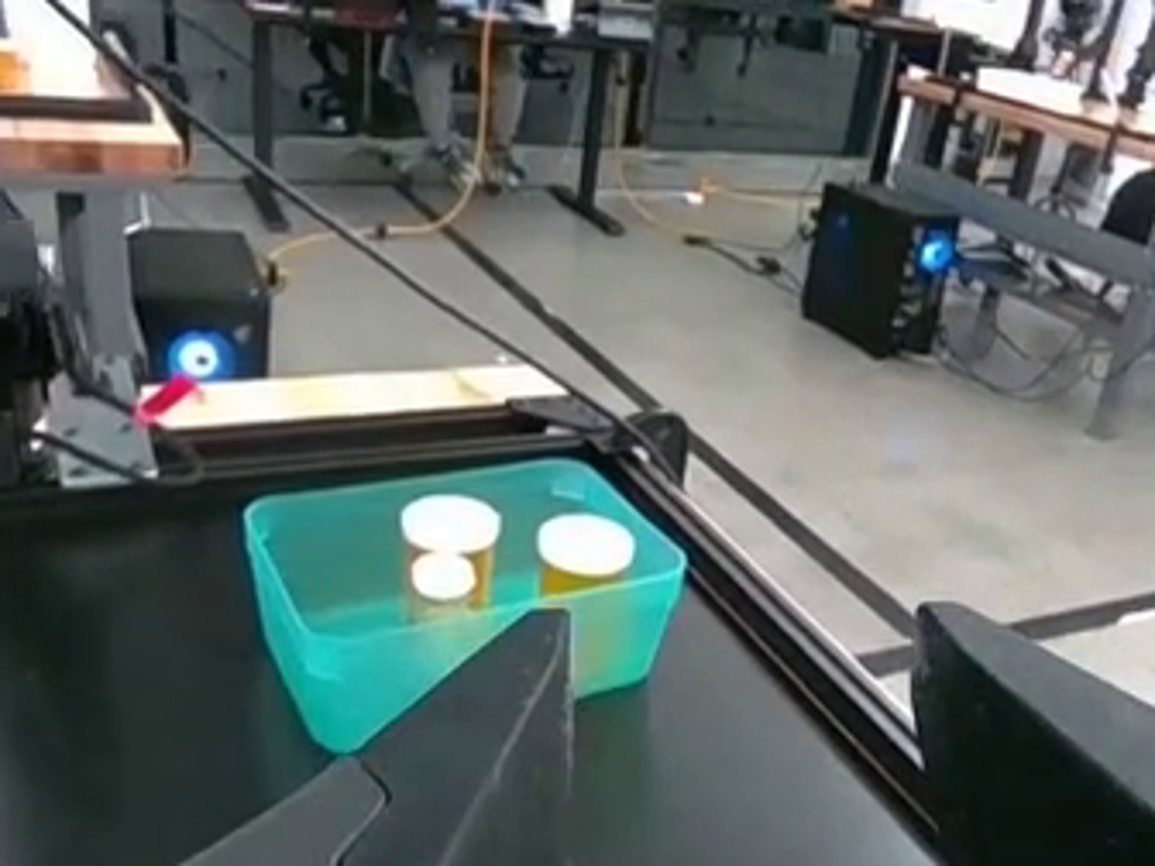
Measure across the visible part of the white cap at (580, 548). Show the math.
Physical size ≈ 4.6 cm
Edge pixels: (537, 548), (634, 548)
Size in the image = 634 - 537 = 97 px
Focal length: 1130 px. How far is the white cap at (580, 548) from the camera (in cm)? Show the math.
Depth = focal length * physical size / size in the image = 1130 * 4.6 / 97 = 53.6 cm
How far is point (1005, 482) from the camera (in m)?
2.829
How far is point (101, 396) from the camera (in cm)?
63.8
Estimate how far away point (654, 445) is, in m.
0.752
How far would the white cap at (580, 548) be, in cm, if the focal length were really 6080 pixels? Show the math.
Depth = focal length * physical size / size in the image = 6080 * 4.6 / 97 = 288.3 cm
